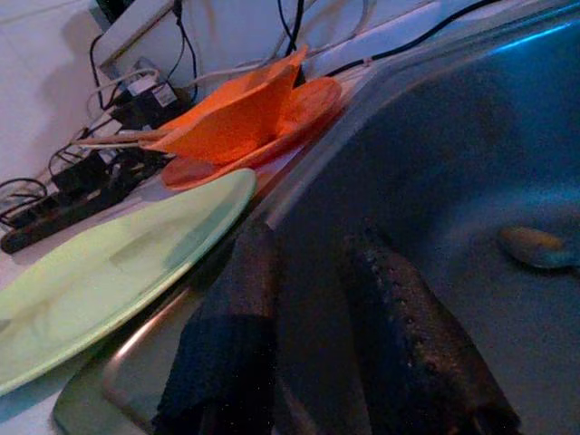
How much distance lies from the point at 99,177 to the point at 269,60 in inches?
12.66

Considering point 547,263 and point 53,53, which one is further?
point 53,53

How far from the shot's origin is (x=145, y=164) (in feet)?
1.913

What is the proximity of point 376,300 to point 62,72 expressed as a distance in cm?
93.2

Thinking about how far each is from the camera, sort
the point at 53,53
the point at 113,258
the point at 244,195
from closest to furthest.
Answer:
1. the point at 244,195
2. the point at 113,258
3. the point at 53,53

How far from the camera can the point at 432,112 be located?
0.345 metres

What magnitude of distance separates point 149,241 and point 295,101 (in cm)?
22.7

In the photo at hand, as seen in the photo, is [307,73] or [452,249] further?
[307,73]

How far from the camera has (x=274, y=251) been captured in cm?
8.4

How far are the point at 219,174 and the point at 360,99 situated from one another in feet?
0.537

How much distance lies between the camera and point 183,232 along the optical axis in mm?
260

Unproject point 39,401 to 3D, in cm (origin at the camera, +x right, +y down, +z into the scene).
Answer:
(-12.2, 9.3, 17.2)

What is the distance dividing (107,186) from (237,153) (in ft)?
0.929

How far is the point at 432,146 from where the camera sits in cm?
35.3

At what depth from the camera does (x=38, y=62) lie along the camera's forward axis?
75.1cm

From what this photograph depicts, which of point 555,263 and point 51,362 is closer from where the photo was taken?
point 51,362

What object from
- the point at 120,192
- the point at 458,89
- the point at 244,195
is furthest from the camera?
the point at 120,192

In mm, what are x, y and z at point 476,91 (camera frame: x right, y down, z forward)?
(175, -112, 337)

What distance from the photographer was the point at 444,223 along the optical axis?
377 mm

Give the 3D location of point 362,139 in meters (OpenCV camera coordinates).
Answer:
(0.063, -0.063, 0.319)

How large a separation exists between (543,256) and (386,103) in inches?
8.07

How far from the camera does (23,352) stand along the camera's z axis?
197 millimetres

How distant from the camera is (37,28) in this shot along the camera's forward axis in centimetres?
74.9
